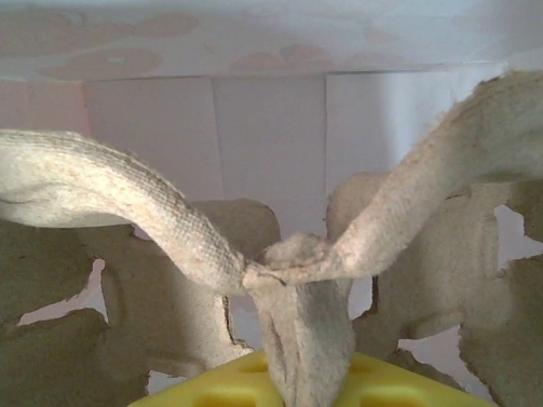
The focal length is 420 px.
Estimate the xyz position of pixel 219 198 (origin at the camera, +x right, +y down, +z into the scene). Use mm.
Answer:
(-31, -3, 257)

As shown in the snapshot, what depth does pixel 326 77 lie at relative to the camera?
0.780 ft

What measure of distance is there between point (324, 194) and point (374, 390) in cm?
19.3

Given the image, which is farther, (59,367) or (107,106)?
(107,106)

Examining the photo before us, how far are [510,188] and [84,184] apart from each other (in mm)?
96

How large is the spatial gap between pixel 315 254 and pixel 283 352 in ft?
0.054

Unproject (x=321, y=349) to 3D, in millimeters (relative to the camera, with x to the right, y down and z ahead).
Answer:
(7, 21, 62)

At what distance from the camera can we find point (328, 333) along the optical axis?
6.2 cm

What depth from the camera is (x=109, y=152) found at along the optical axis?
0.061 m

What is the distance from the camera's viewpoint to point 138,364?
0.116 m

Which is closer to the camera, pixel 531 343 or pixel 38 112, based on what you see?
pixel 531 343

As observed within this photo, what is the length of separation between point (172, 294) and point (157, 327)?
1.2 cm

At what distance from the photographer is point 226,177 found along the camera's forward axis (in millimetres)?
253

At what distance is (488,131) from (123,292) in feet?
0.302

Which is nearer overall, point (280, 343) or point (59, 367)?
point (280, 343)

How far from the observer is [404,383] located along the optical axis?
6.9cm

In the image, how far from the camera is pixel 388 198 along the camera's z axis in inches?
2.27

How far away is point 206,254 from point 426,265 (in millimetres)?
63

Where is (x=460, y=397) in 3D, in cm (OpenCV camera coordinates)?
(3.0, 3.1, 6.4)

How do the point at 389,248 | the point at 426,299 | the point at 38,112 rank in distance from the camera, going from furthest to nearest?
the point at 38,112 > the point at 426,299 > the point at 389,248

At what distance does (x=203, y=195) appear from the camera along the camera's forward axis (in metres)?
0.256

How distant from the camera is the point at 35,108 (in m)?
0.241

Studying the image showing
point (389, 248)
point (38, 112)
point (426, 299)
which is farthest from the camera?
point (38, 112)
